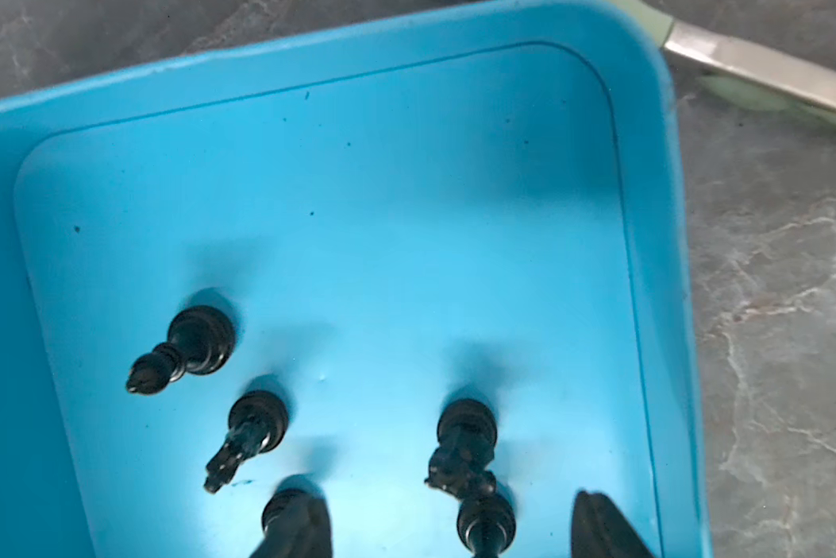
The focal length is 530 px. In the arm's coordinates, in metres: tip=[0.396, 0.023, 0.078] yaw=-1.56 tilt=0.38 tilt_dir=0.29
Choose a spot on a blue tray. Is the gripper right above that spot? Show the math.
Blue tray: at (409, 187)
Going straight down, the gripper lands at: (466, 372)
Offset right in the image ≈ -0.016 m
Offset up in the image ≈ 0.051 m
Image right, in the arm's axes = (cos(yaw), sin(yaw)) = (cos(-1.56), sin(-1.56)) = (0.011, -1.000)
Image up, in the arm's axes = (-sin(yaw), cos(yaw)) = (1.000, 0.011)
Move = offset right · image right + offset up · image up = -0.016 · (0.011, -1.000) + 0.051 · (1.000, 0.011) = (0.051, 0.017) m
New position = tip + move = (0.396, 0.023) + (0.051, 0.017) = (0.447, 0.040) m
Distance to move = √(0.051² + 0.017²) = 0.054 m
Lined up (within 0.02 m)? 0.054 ≥ 0.02, so no
